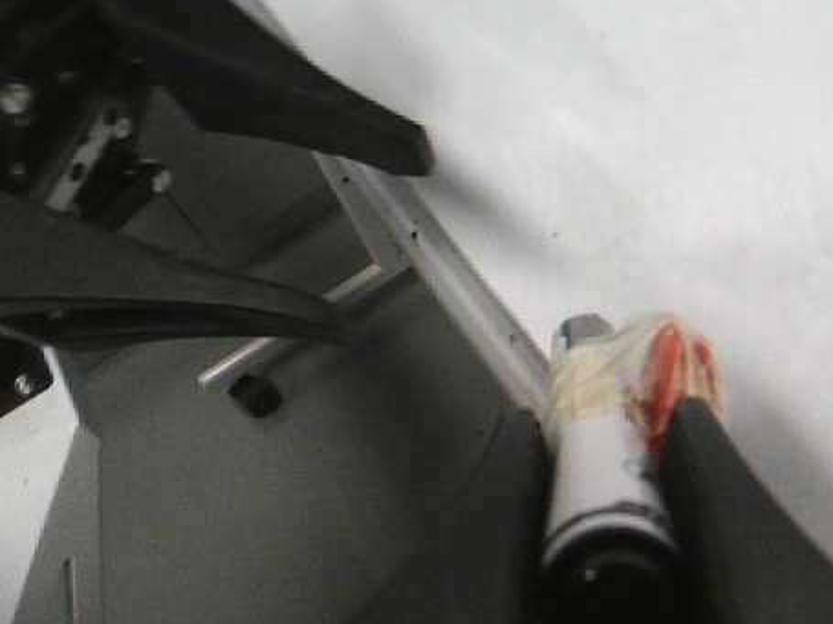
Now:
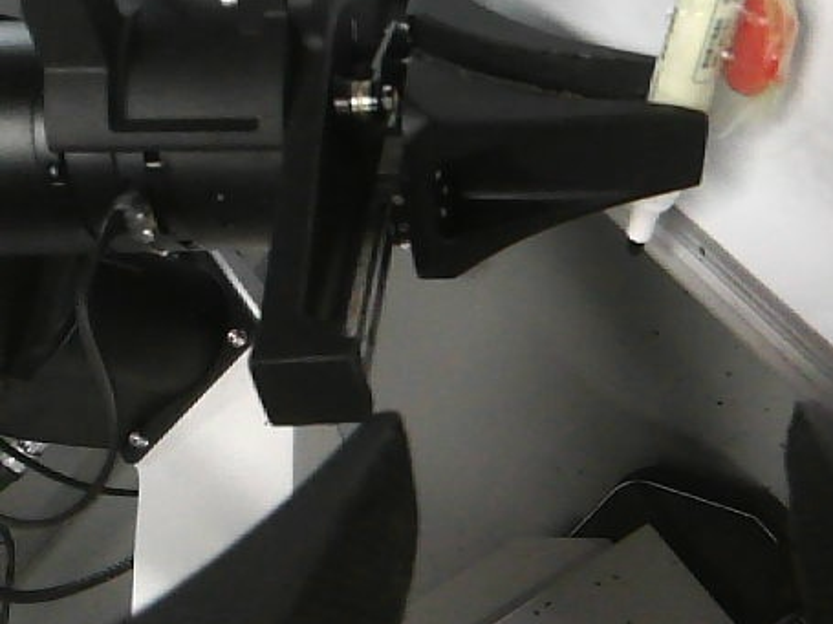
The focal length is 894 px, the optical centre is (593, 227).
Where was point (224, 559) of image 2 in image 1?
on the gripper
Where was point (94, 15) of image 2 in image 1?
moved
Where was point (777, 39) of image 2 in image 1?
moved
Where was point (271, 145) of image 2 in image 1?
moved
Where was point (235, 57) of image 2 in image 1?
moved
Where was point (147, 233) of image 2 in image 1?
moved
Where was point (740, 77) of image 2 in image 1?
moved
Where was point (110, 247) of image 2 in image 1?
moved
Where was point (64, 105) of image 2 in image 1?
moved
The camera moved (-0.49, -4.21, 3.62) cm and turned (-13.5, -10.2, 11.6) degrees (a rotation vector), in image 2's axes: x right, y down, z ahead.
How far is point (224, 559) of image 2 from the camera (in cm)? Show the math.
Same point in image 1: it moves with the camera, so can't triangulate
Estimated depth ≈ 7.8 cm
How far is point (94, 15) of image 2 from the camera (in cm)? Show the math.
Same point in image 1: it moved, so can't triangulate
Estimated depth ≈ 17.6 cm
